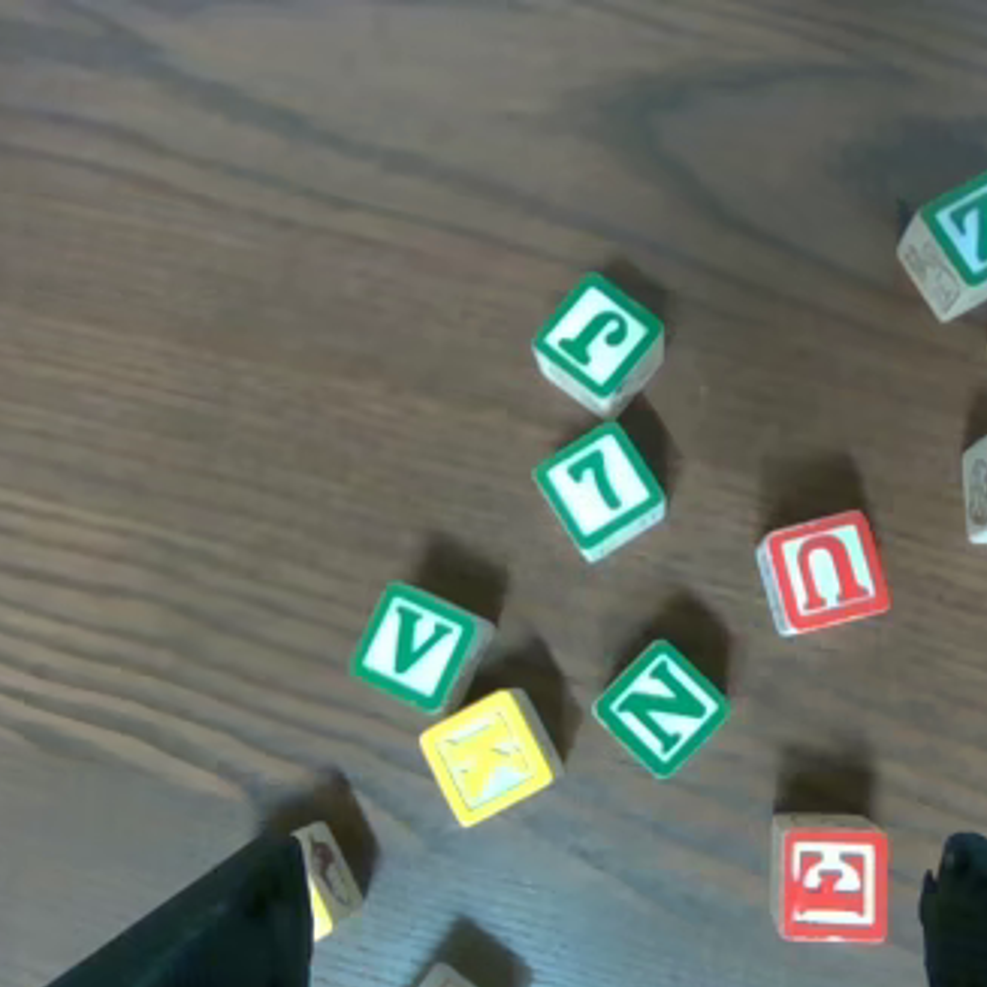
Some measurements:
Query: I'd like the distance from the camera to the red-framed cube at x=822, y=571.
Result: About 28 centimetres.
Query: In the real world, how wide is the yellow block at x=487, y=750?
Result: It's about 3 centimetres across.
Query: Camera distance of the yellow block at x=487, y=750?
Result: I'd estimate 28 centimetres.
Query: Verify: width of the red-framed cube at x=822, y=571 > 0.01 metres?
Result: Yes
